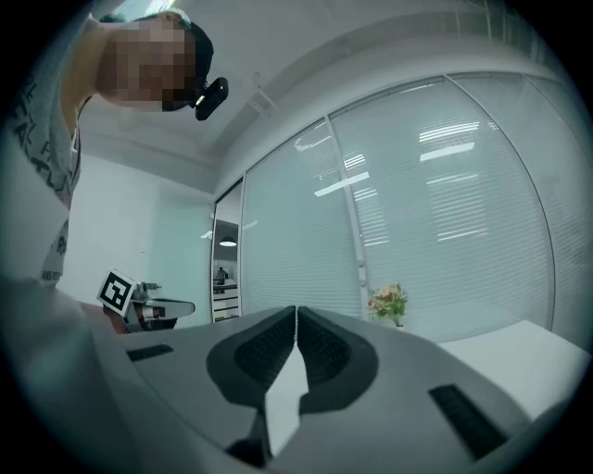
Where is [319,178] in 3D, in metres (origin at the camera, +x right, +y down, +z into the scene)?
(0.148, -0.421, 0.928)

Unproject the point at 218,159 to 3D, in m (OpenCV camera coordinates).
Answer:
(-1.622, -1.598, 2.394)

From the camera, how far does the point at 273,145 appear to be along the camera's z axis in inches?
51.32

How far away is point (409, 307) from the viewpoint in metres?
0.49

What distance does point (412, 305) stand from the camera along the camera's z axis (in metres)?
0.49

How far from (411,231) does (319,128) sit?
108.5 centimetres

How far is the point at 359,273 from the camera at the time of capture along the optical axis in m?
0.66

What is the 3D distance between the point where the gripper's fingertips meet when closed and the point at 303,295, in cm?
80.9

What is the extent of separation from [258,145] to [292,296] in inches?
68.96

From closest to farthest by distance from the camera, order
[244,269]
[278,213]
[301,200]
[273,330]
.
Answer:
1. [273,330]
2. [301,200]
3. [278,213]
4. [244,269]

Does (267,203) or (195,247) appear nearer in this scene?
(267,203)

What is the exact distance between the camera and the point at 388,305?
448mm

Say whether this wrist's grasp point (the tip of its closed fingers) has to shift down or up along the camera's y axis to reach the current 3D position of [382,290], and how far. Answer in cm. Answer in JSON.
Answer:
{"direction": "down", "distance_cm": 14.8}

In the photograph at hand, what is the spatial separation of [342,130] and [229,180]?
1669mm

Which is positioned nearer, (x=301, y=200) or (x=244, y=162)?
(x=301, y=200)

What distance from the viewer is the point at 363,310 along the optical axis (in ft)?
1.98

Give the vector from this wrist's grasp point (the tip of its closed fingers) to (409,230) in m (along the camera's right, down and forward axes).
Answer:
(0.530, -0.087, 0.451)

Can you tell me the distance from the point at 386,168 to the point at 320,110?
3.099ft

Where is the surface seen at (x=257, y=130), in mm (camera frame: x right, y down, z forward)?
(-597, -1580, 1696)

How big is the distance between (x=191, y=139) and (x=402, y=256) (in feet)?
11.13

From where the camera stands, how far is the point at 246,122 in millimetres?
1889

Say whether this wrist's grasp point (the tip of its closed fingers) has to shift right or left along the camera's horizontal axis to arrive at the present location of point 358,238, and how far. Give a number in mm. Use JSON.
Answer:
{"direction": "right", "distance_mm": 320}

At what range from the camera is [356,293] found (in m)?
0.67

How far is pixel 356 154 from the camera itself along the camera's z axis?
2.556ft

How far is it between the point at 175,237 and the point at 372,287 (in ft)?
7.28

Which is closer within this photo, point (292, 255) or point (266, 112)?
point (292, 255)

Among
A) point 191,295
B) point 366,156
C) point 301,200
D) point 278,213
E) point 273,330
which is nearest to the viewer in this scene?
point 273,330
